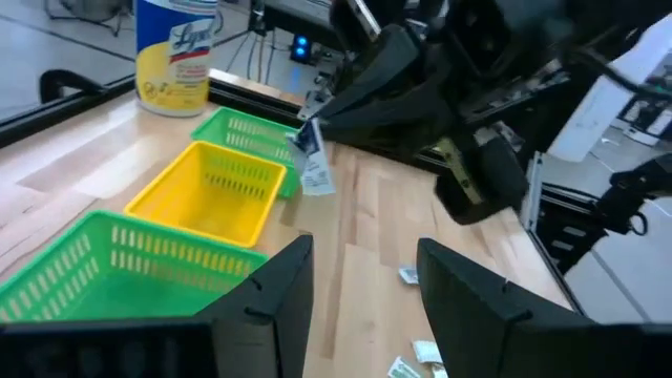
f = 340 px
how far the surface at 153,140 from the surface at 612,288
Answer in cm. Number only. -> 273.4
Nearer to camera: the surface at 295,159, or the surface at 152,22? -> surface at 295,159
depth from camera for the surface at 91,214
Answer in cm. Number only. -> 26.7
Q: distance between the surface at 99,197 and the surface at 91,214 (cm)? Number only. -> 11.4
Which sits in front relative to the camera, the surface at 153,140 or the surface at 612,288? -> surface at 153,140
the surface at 60,261 vs the surface at 99,197, which is further away -> surface at 99,197
Not the pixel distance, the real one: how far is the surface at 60,261 from the surface at 152,22 (cm)? Number only. -> 36.8
